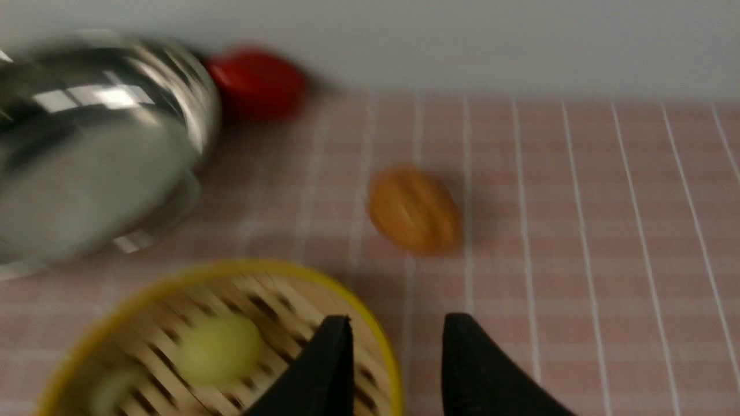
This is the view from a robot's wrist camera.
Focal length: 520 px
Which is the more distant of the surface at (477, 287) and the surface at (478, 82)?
surface at (478, 82)
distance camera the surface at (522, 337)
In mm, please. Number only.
422
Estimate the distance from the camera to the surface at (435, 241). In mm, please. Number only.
414
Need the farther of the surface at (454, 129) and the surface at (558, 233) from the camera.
surface at (454, 129)
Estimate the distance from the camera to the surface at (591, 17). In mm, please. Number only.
439
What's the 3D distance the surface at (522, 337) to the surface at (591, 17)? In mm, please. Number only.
271
